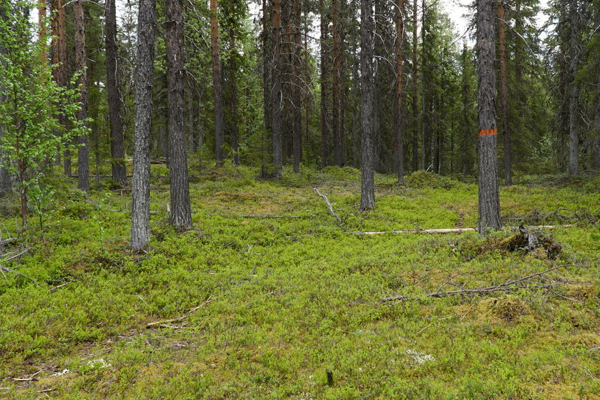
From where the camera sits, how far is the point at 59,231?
34.0 feet

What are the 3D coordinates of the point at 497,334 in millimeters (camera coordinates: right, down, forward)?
(2377, 1602, 5072)

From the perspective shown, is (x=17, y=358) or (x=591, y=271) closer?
(x=17, y=358)

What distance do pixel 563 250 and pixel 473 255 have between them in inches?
62.4

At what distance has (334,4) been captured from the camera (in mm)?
23344

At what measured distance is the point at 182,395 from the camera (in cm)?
465

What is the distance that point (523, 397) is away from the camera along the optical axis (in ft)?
12.5

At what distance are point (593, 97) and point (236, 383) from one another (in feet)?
67.1

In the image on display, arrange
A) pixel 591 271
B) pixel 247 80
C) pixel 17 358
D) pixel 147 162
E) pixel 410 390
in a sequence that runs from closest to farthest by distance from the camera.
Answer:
1. pixel 410 390
2. pixel 17 358
3. pixel 591 271
4. pixel 147 162
5. pixel 247 80

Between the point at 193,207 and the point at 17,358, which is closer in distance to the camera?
the point at 17,358

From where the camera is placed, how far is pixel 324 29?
27219 mm

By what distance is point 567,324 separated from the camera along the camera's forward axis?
5.00 metres

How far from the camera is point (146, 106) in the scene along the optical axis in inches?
360

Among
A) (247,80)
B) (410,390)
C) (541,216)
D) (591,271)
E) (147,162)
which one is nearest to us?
(410,390)

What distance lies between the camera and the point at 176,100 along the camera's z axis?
10.5 m

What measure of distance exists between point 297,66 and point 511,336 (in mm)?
18814

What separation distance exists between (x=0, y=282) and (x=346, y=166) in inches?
769

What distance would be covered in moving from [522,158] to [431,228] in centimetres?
2010

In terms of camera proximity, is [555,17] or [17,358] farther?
[555,17]

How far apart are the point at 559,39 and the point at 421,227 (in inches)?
588

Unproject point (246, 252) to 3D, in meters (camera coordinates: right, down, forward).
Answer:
(-1.18, 1.15, 9.78)

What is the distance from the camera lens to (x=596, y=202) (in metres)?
12.8

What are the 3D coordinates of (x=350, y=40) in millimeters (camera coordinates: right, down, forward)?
(3569, -11185, 28415)
